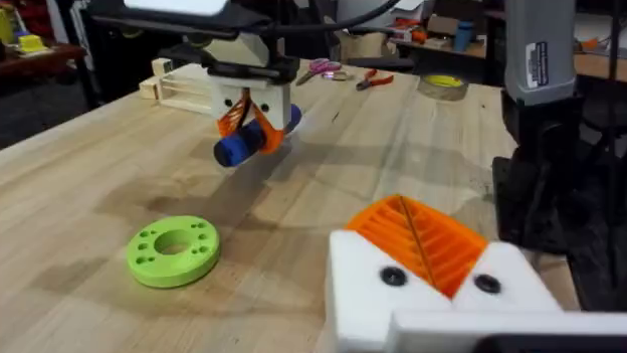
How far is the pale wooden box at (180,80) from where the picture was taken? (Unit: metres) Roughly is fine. 0.70
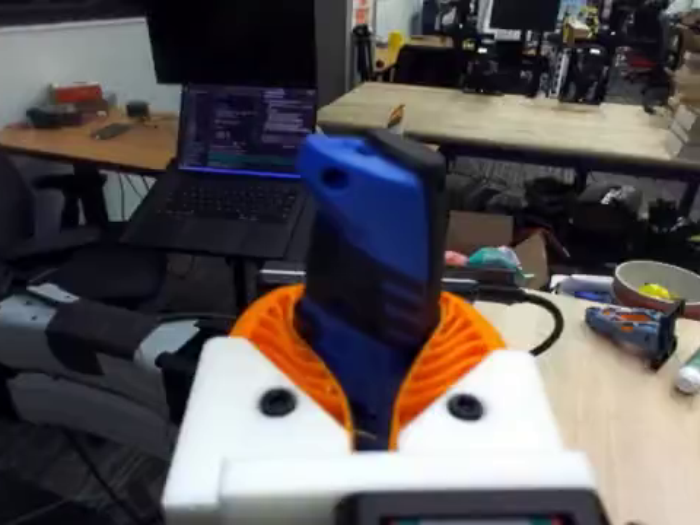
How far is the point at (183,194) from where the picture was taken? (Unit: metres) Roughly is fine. 1.11
